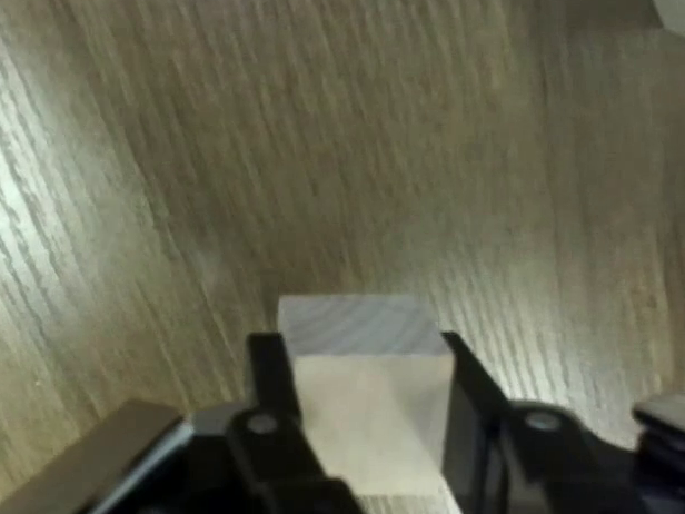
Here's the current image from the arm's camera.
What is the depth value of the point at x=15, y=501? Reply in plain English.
From the lens, the point at x=15, y=501 is about 98 millimetres away.
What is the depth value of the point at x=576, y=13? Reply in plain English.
From the lens, the point at x=576, y=13 is about 186 millimetres away.
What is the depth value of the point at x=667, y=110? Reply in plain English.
From the lens, the point at x=667, y=110 is about 200 millimetres away.
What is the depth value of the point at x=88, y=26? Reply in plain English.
From the lens, the point at x=88, y=26 is about 165 millimetres away.
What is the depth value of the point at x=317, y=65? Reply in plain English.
From the lens, the point at x=317, y=65 is about 178 millimetres away.
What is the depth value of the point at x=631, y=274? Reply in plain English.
From the lens, the point at x=631, y=274 is about 217 millimetres away.
